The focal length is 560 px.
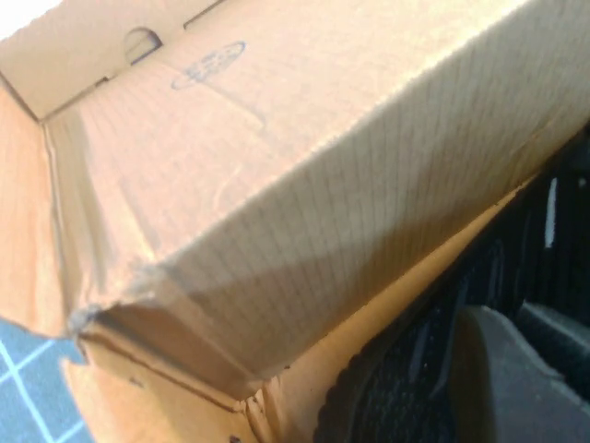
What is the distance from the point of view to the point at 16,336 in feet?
0.850

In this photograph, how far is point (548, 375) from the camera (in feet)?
0.291

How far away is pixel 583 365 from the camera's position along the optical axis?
0.279 ft

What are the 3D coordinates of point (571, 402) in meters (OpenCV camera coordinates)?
(0.041, 0.025, 0.082)

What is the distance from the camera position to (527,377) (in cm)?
8.3

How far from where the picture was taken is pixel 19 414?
0.243 meters

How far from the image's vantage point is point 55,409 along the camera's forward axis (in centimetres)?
24.2

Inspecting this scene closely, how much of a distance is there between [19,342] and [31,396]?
2.6cm

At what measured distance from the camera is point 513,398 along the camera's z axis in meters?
0.076

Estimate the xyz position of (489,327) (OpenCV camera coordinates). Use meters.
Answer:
(0.035, 0.016, 0.099)

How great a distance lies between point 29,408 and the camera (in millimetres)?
244

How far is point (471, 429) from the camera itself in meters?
0.069

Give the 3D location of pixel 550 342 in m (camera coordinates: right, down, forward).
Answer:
(0.043, 0.018, 0.094)
